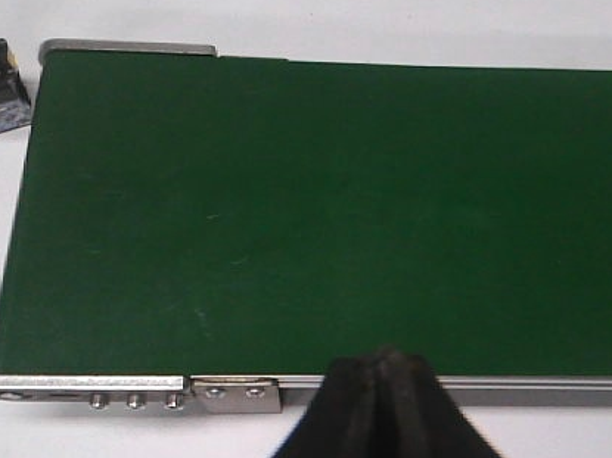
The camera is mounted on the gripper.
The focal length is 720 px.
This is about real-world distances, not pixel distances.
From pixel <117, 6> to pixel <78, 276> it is 8.0 inches.
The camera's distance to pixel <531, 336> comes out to 11.4 inches.
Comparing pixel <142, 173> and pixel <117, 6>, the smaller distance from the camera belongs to pixel <142, 173>.
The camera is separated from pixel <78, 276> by 11.9 inches.
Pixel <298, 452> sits 3.3 inches from the camera.
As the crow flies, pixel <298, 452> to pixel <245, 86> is 10.7 inches.
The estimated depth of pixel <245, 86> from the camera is 13.3 inches.
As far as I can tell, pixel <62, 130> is 13.0 inches from the camera.
